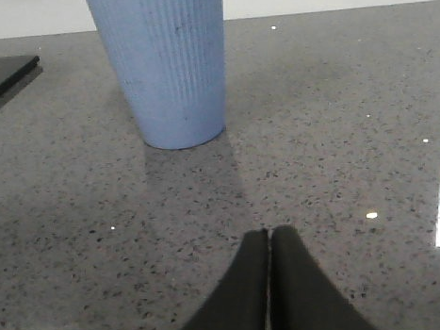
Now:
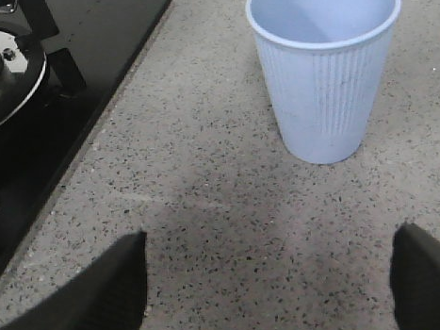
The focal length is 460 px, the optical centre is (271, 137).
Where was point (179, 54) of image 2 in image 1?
[39, 96]
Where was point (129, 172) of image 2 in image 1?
out of view
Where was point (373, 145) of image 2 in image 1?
[235, 129]
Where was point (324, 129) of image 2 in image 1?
[172, 94]
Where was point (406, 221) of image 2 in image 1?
[268, 174]
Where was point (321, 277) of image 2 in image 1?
[176, 231]
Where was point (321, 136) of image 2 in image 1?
[172, 104]
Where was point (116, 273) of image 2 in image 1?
on the gripper
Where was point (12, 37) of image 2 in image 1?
out of view
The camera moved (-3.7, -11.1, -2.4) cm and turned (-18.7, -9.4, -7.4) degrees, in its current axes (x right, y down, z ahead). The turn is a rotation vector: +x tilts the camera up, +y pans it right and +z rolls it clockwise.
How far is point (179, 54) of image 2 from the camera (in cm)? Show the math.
Match in image 1: (39, 96)
Lens distortion: small
With the camera's turn undone = (39, 96) rotated by (18.7, 9.4, 7.4) degrees = (128, -84)
Parallax in y = -84 - 54 = -138 px
Pixels from centre = -84 - 137 = -221 px
Depth = (focal length * move down - pixels from centre * move ahead) / parallax = (460 * (-11.1) - (-221) * (-2.4)) / (-138) = (-5106 - 530.4) / (-138) = -5636.4 / (-138) = 40.8 cm
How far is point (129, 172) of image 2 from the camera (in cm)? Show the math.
Match in image 1: out of view, so can't triangulate
Depth ≈ 31.9 cm
